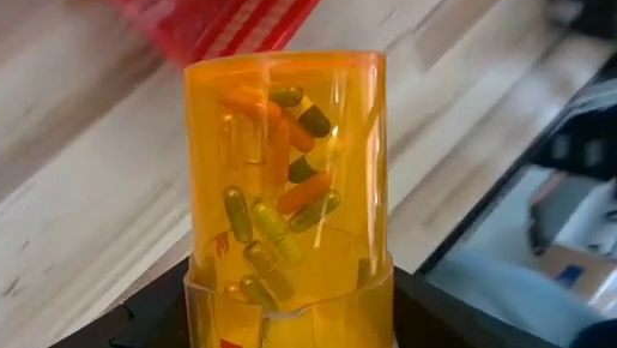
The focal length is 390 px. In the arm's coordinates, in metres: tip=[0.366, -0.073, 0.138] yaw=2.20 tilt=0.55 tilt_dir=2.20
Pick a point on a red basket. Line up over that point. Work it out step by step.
Red basket: pixel (203, 25)
Spot straight below the gripper: (143, 172)
Offset right in the image: about 0.017 m
Offset up in the image: about 0.073 m
Image right, in the arm's axes = (cos(yaw), sin(yaw)) = (cos(2.20), sin(2.20)) = (-0.589, 0.808)
Image up, in the arm's axes = (-sin(yaw), cos(yaw)) = (-0.808, -0.589)
Move = offset right * image right + offset up * image up = 0.017 * (-0.589, 0.808) + 0.073 * (-0.808, -0.589) = (-0.069, -0.029) m
New position = tip + move = (0.366, -0.073) + (-0.069, -0.029) = (0.297, -0.102) m
Distance to move = sqrt((-0.069)^2 + (-0.029)^2) = 0.075 m
Lined up before the move (within 0.02 m)? 0.075 >= 0.02, so no
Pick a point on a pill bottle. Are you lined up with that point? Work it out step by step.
Pill bottle: pixel (289, 281)
Spot straight below the gripper: (143, 172)
Offset right in the image: about -0.021 m (measured parallel to the ground, though from here the point appears right of the landing spot)
Offset up in the image: about 0.019 m (measured parallel to the ground, though from here the point appears below the landing spot)
Image right, in the arm's axes = (cos(yaw), sin(yaw)) = (cos(2.20), sin(2.20)) = (-0.589, 0.808)
Image up, in the arm's axes = (-sin(yaw), cos(yaw)) = (-0.808, -0.589)
Move = offset right * image right + offset up * image up = -0.021 * (-0.589, 0.808) + 0.019 * (-0.808, -0.589) = (-0.003, -0.028) m
New position = tip + move = (0.366, -0.073) + (-0.003, -0.028) = (0.363, -0.101) m
Distance to move = sqrt((-0.003)^2 + (-0.028)^2) = 0.028 m
Lined up (within 0.02 m)? 0.028 >= 0.02, so no
